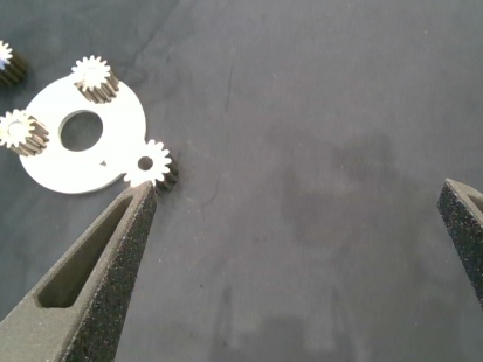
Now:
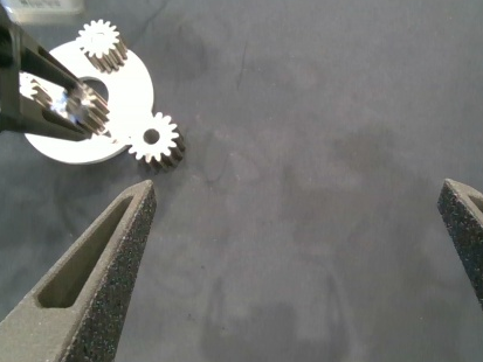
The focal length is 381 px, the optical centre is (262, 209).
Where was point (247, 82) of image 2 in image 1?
[234, 105]
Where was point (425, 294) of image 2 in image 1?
[418, 299]
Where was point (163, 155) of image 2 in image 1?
[157, 181]
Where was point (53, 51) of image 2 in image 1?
[47, 88]
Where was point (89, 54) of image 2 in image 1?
[82, 88]
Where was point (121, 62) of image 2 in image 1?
[113, 94]
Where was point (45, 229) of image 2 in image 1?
[47, 258]
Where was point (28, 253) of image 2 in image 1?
[32, 283]
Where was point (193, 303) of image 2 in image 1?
[194, 321]
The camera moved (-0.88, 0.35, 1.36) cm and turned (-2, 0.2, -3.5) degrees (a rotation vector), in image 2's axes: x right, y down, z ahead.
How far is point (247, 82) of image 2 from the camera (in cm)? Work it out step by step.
In image 1: (234, 105)
Lens distortion: small
Corrected for the turn = (234, 105) rotated by (2, -0.2, 3.5) degrees = (239, 89)
Parallax in x = 239 − 247 = -8 px, too small to triangulate
Estimated depth ≈ 39.9 cm
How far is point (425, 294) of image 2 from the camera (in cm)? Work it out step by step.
In image 1: (418, 299)
Lens distortion: small
Corrected for the turn = (418, 299) rotated by (2, -0.2, 3.5) degrees = (410, 294)
Parallax in x = 410 − 425 = -15 px
Pixels from centre = 410 − 262 = 148 px
Depth = (focal length × move right − pixels from centre × move ahead) / parallax = (381 × (-0.88) − 148 × 1.36) / (-15) = (-335.28 − 201.28) / (-15) = -536.56 / (-15) = 35.8 cm
